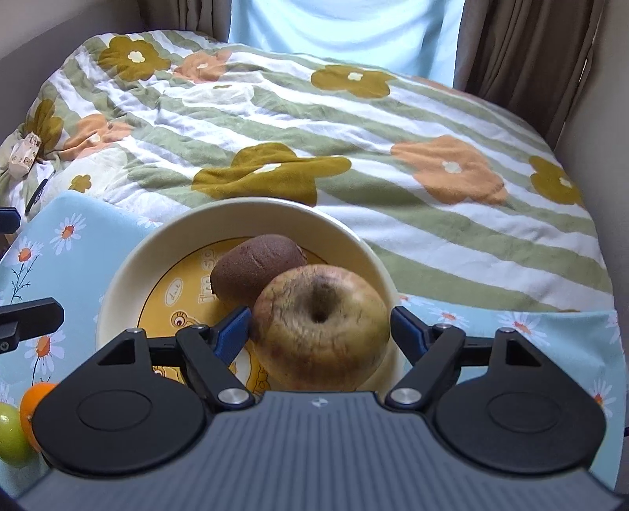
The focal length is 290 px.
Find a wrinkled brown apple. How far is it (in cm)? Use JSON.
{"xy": [319, 323], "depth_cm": 11.7}
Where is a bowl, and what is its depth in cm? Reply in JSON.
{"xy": [160, 291], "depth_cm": 20.0}
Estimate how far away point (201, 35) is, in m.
1.101
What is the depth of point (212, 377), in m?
0.064
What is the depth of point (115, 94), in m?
0.750
